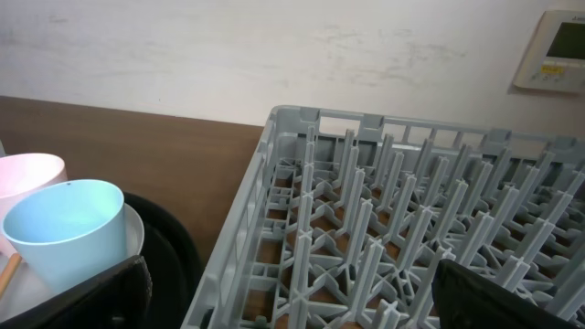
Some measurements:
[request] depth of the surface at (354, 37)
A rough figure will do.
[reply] 53 cm.
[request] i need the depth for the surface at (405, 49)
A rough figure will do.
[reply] 53 cm.
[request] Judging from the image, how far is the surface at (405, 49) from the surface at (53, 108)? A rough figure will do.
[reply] 73 cm.
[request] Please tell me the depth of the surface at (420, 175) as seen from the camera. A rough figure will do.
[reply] 43 cm.
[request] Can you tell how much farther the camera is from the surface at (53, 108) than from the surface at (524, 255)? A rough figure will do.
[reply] 36 cm.
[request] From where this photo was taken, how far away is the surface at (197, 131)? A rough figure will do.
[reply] 59 cm.
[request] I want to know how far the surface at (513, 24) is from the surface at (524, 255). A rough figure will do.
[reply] 42 cm.
